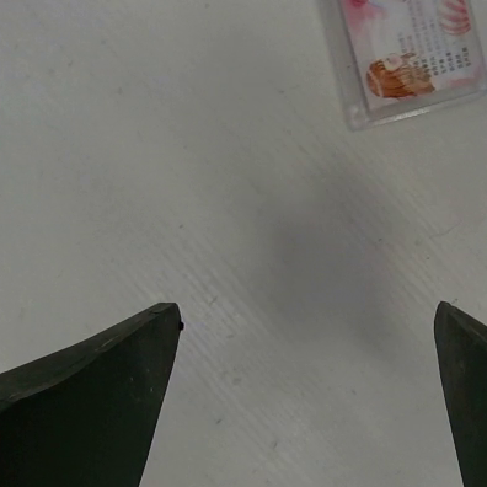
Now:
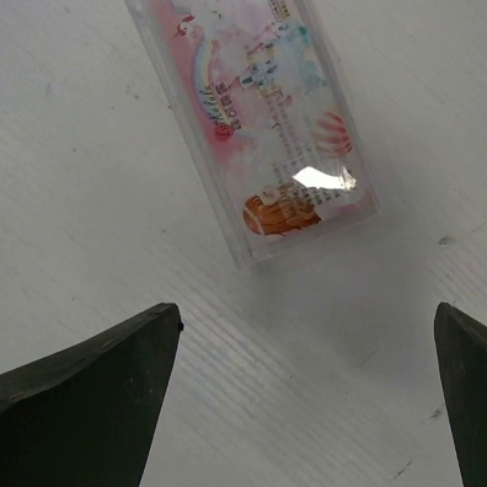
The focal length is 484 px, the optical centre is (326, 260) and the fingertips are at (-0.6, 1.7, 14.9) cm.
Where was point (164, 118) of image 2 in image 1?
out of view
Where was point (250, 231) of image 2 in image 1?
[370, 92]
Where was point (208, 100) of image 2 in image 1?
out of view
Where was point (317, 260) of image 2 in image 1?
[419, 133]
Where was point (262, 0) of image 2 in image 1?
out of view
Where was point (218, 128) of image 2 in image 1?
out of view
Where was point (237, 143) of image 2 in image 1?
[370, 10]
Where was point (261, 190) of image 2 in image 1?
[386, 56]
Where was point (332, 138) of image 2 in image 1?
[454, 17]
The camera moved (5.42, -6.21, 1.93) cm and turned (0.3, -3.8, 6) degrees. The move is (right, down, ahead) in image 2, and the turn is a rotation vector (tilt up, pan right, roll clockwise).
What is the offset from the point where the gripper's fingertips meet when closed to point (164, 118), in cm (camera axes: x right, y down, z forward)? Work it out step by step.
Same point in image 1: out of view, so can't triangulate
Estimated depth: about 19.5 cm
Right of the camera = (x - centre x) * depth / focal length = (164 - 326) * 19.5 / 484 = -6.5 cm
Down from the camera = (y - centre y) * depth / focal length = (118 - 260) * 19.5 / 484 = -5.7 cm
Offset = (right, down, depth) - fingertips = (-6.5, -5.7, 19.5) - (-0.6, 1.7, 14.9) = (-5.9, -7.4, 4.6) cm
Between the fingers? no
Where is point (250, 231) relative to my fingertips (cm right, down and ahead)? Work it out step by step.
Same point in image 1: (370, 92)
Lens distortion: small
Corrected for the turn = (370, 92) rotated by (-0.3, 3.8, -6) degrees = (385, 88)
Parallax in y = 88 - 231 = -143 px
Pixels from centre = 88 - 260 = -172 px
Depth = (focal length * move down - pixels from centre * move ahead) / parallax = (484 * (-6.21) - (-172) * 1.93) / (-143) = (-3005.64 - (-331.96)) / (-143) = -2673.68 / (-143) = 18.7 cm
Right of the camera = (x - centre x) * depth / focal length = (250 - 326) * 18.7 / 484 = -2.9 cm
Down from the camera = (y - centre y) * depth / focal length = (231 - 260) * 18.7 / 484 = -1.1 cm
Offset = (right, down, depth) - fingertips = (-2.9, -1.1, 18.7) - (-0.6, 1.7, 14.9) = (-2.3, -2.8, 3.8) cm
Between the fingers? no
